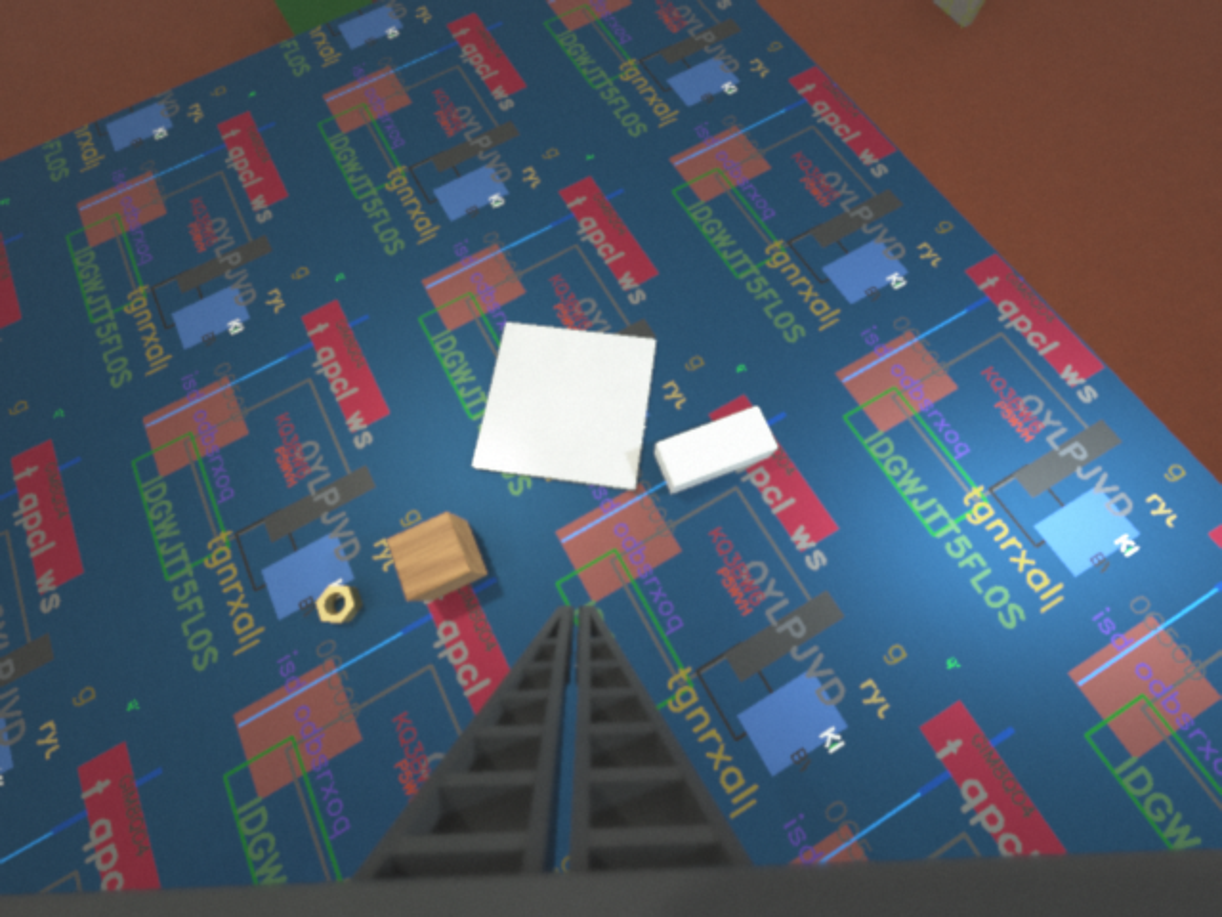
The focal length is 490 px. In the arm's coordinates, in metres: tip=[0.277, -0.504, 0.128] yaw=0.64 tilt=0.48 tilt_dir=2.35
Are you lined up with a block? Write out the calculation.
Block: pixel (436, 558)
Spot straight below the gripper: (608, 604)
Gap right in the picture ≈ -0.089 m
Gap up in the picture ≈ 0.025 m
Picture right, in the arm's axes = (cos(yaw), sin(yaw)) = (cos(0.64), sin(0.64)) = (0.802, 0.597)
Picture up, in the arm's axes = (-sin(yaw), cos(yaw)) = (-0.597, 0.802)
Move = gap right × picture right + gap up × picture up = -0.089 × (0.802, 0.597) + 0.025 × (-0.597, 0.802) = (-0.086, -0.033) m
Goal = tip + move = (0.277, -0.504) + (-0.086, -0.033) = (0.191, -0.537) m
Length of the move = √((-0.086)² + (-0.033)²) = 0.092 m
Lined up (within 0.02 m)? 0.092 ≥ 0.02, so no
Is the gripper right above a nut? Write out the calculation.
Nut: pixel (329, 604)
Spot straight below the gripper: (608, 604)
Gap right in the picture ≈ -0.161 m
Gap up in the picture ≈ 0.003 m
Picture right, in the arm's axes = (cos(yaw), sin(yaw)) = (cos(0.64), sin(0.64)) = (0.802, 0.597)
Picture up, in the arm's axes = (-sin(yaw), cos(yaw)) = (-0.597, 0.802)
Move = gap right × picture right + gap up × picture up = -0.161 × (0.802, 0.597) + 0.003 × (-0.597, 0.802) = (-0.131, -0.094) m
Goal = tip + move = (0.277, -0.504) + (-0.131, -0.094) = (0.146, -0.598) m
Length of the move = √((-0.131)² + (-0.094)²) = 0.161 m
Lined up (within 0.02 m)? 0.161 ≥ 0.02, so no
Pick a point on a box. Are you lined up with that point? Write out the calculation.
Box: pixel (715, 449)
Spot straight below the gripper: (608, 604)
Gap right in the picture ≈ 0.064 m
Gap up in the picture ≈ 0.084 m
Picture right, in the arm's axes = (cos(yaw), sin(yaw)) = (cos(0.64), sin(0.64)) = (0.802, 0.597)
Picture up, in the arm's axes = (-sin(yaw), cos(yaw)) = (-0.597, 0.802)
Move = gap right × picture right + gap up × picture up = 0.064 × (0.802, 0.597) + 0.084 × (-0.597, 0.802) = (0.001, 0.106) m
Goal = tip + move = (0.277, -0.504) + (0.001, 0.106) = (0.278, -0.398) m
Length of the move = √(0.001² + 0.106²) = 0.106 m
Lined up (within 0.02 m)? 0.106 ≥ 0.02, so no
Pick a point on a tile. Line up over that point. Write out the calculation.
Tile: pixel (568, 405)
Spot straight below the gripper: (608, 604)
Gap right in the picture ≈ -0.023 m
Gap up in the picture ≈ 0.121 m
Picture right, in the arm's axes = (cos(yaw), sin(yaw)) = (cos(0.64), sin(0.64)) = (0.802, 0.597)
Picture up, in the arm's axes = (-sin(yaw), cos(yaw)) = (-0.597, 0.802)
Move = gap right × picture right + gap up × picture up = -0.023 × (0.802, 0.597) + 0.121 × (-0.597, 0.802) = (-0.091, 0.083) m
Goal = tip + move = (0.277, -0.504) + (-0.091, 0.083) = (0.186, -0.421) m
Length of the move = √((-0.091)² + 0.083²) = 0.123 m
Lined up to begin with (within 0.02 m)? 0.123 ≥ 0.02, so no
